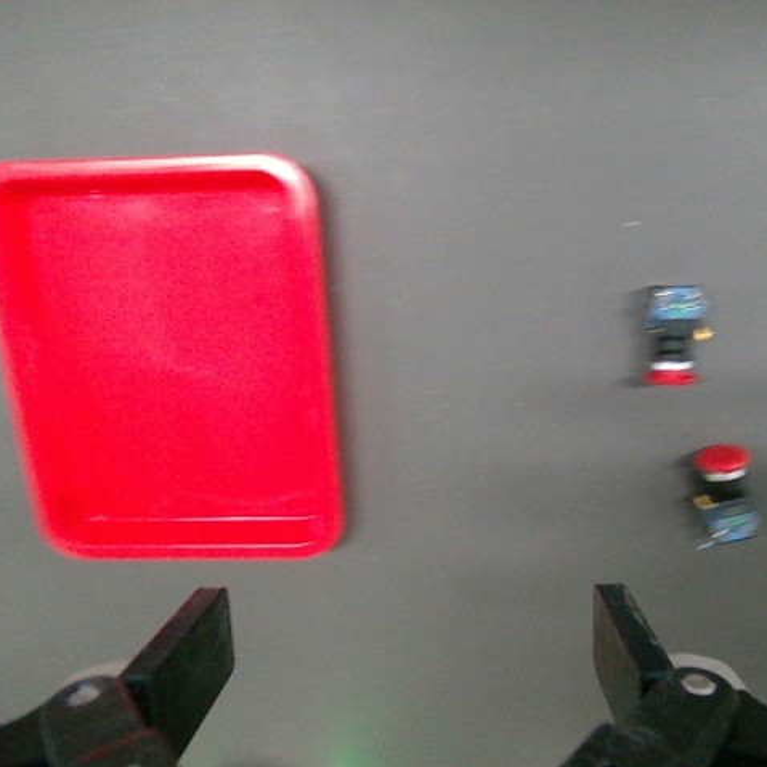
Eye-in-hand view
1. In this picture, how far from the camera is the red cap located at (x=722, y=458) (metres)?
0.514
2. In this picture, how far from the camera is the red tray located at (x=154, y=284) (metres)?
0.510
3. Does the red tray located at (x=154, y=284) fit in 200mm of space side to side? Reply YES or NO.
NO.
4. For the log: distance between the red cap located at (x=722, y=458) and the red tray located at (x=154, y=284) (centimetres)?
49.1
